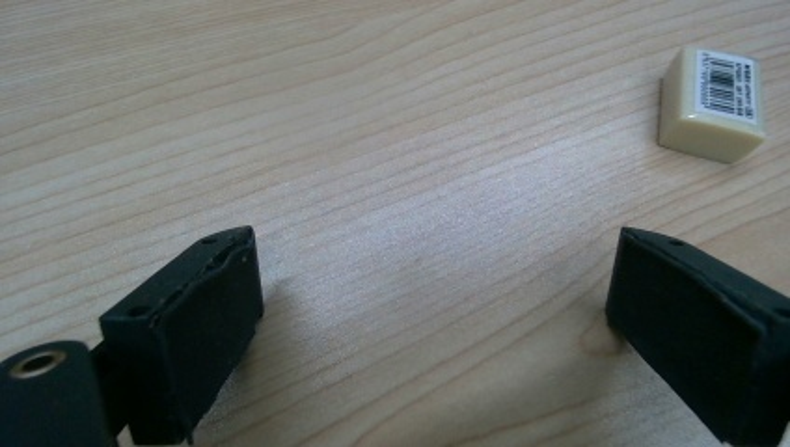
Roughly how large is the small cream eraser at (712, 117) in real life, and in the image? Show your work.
True size ≈ 3.3 cm
Opposite edges: (710, 158), (717, 52)
Size in pixels = sqrt((717 - 710)^2 + (158 - 52)^2) = 106 px
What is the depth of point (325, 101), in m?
0.133
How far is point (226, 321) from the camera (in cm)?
7.5
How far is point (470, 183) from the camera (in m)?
0.118
